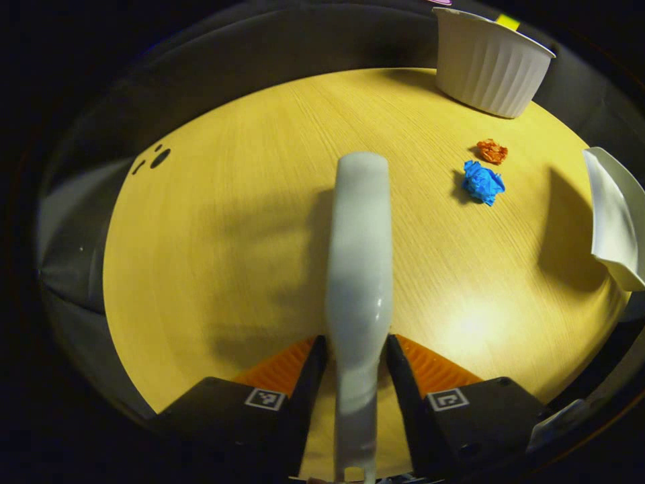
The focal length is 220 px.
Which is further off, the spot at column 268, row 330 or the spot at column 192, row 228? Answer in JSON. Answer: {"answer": "spot at column 192, row 228"}
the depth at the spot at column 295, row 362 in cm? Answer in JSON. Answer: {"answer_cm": 9.9}
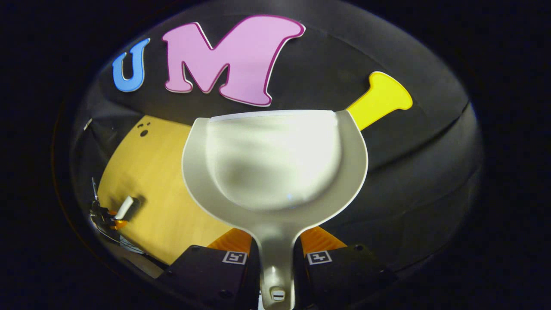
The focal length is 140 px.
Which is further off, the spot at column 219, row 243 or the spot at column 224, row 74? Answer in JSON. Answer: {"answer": "spot at column 224, row 74"}
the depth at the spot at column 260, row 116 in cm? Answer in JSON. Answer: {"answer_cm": 16.7}
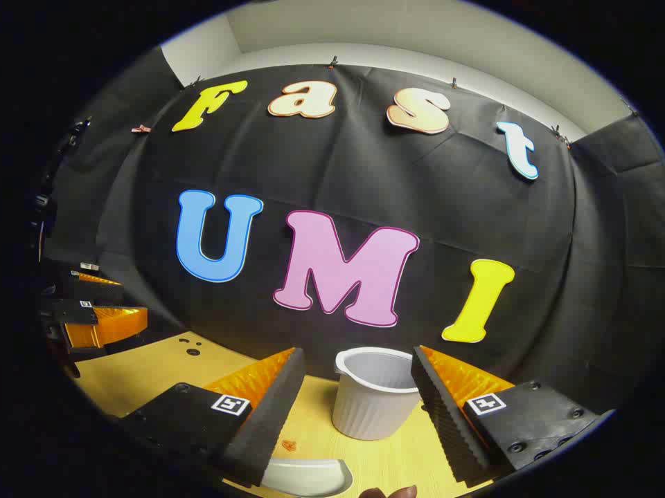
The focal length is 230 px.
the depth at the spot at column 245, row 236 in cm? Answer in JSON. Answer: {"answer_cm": 62.6}
